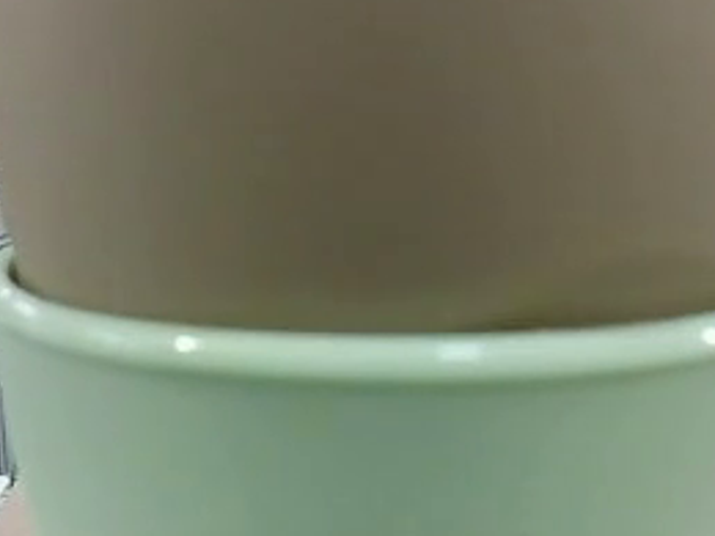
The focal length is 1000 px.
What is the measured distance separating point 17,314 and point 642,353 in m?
0.04

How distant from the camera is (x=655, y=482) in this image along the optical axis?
0.06m

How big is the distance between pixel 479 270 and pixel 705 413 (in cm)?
1.9

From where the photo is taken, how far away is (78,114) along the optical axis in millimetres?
65

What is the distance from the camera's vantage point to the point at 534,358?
0.199ft

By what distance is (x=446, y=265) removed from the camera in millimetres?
61

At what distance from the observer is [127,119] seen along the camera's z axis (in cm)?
6.3

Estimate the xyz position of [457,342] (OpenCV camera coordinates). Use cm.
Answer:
(0.6, 0.5, 6.2)

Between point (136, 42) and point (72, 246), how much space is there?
0.02m

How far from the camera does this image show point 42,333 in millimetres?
69

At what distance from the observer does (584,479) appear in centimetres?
6.3

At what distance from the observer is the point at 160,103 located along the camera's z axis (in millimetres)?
62

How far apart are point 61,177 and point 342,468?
0.03 meters

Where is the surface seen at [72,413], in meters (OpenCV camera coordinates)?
(-0.021, 0.010, 0.069)

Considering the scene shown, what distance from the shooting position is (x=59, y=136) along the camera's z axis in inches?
2.62

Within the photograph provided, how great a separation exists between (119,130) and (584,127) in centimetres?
3.0

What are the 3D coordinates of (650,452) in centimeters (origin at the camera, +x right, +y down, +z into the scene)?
(2.0, 1.2, 6.3)
